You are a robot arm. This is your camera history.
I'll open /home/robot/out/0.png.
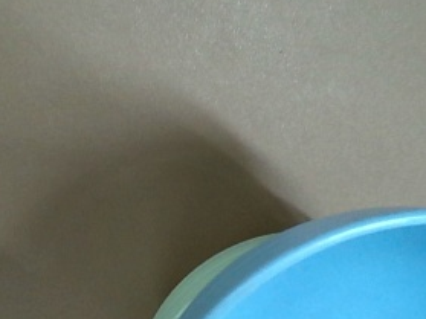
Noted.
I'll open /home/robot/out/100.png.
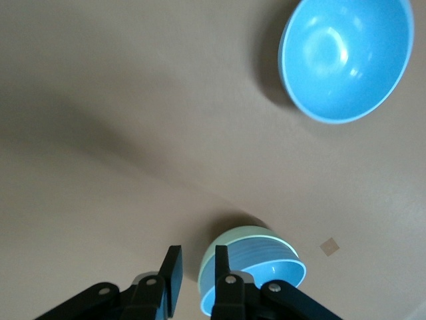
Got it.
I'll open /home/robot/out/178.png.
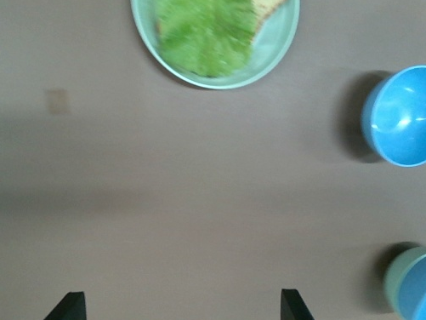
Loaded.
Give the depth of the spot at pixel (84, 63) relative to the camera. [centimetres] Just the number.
39.0
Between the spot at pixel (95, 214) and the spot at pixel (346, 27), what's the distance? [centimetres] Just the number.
42.1
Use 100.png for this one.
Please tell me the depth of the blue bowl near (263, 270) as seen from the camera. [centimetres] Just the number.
33.9
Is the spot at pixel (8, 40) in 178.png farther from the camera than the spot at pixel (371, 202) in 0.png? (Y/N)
Y.
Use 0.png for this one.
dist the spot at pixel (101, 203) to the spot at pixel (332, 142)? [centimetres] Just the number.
9.9
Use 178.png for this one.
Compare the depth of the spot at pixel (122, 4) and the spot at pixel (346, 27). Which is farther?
spot at pixel (346, 27)
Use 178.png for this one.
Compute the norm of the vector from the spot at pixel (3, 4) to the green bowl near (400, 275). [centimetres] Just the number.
64.0
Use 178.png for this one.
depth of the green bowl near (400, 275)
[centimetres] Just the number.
50.2
